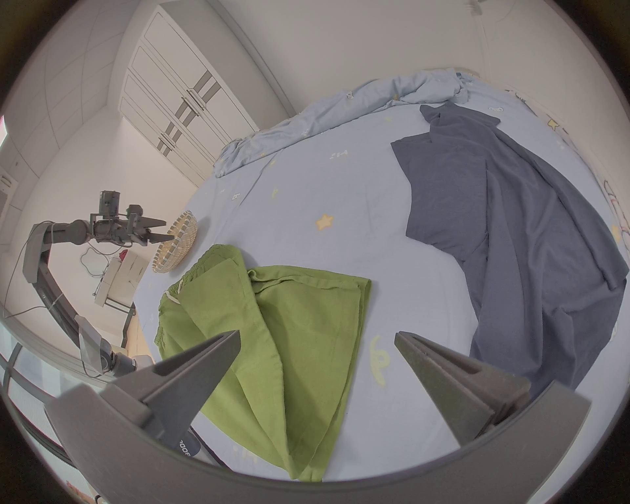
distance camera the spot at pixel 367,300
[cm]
19.2 centimetres or so.
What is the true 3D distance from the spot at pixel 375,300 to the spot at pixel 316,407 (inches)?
I'd say 5.5 inches.
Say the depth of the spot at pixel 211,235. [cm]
Approximately 50.7 centimetres.
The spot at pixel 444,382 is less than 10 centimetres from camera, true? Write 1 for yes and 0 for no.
1
